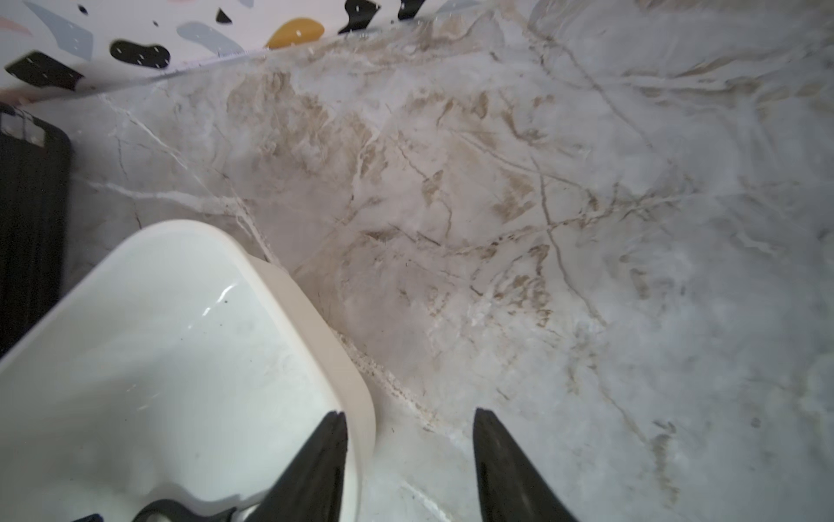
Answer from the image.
* **sideways move to the shallow white plastic tub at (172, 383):** 16.0 cm to the left
* **the shallow white plastic tub depth estimate:** 19.4 cm
